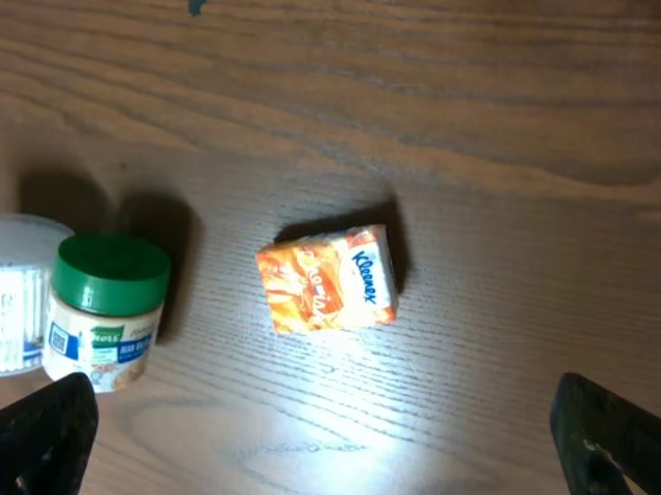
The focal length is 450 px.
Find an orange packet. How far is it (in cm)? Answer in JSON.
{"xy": [327, 272], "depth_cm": 24.6}
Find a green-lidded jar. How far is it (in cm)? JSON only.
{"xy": [113, 269], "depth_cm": 26.0}
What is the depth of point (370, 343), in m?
0.284
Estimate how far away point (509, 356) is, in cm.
26.2
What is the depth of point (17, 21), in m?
0.292
